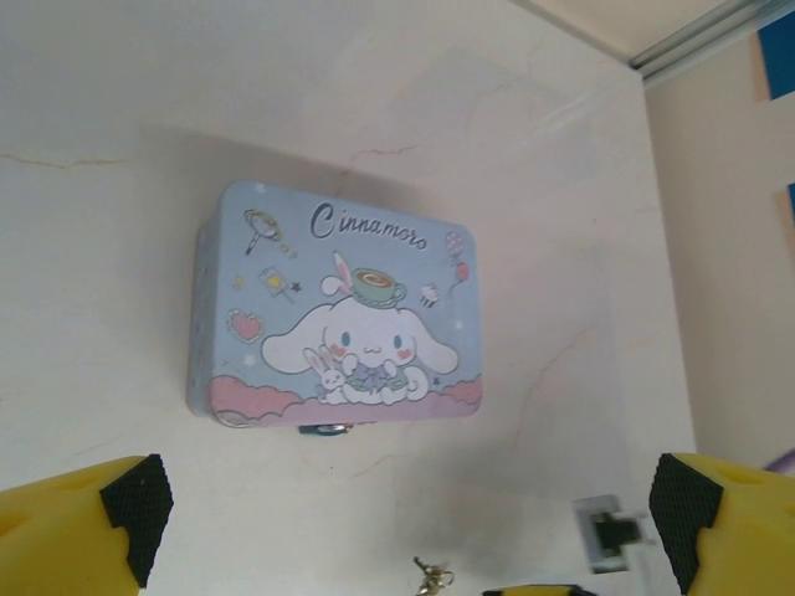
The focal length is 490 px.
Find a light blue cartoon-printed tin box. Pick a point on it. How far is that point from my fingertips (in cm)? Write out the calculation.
Where the fingertips would meet: at (406, 479), depth ≈ 9.4 cm
Light blue cartoon-printed tin box: at (336, 307), depth ≈ 27.6 cm
Ahead = object depth − fingertip depth = 27.6 − 9.4 = 18.2 cm
Right of the fingertips ≈ -3.7 cm
Down from the fingertips ≈ -2.9 cm
Total distance = √(ahead² + right² + down²) = √(18.2² + (-3.7)² + (-2.9)²) = 18.8 cm
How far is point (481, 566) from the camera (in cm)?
39.1
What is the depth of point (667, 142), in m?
0.696
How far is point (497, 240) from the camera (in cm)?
46.9
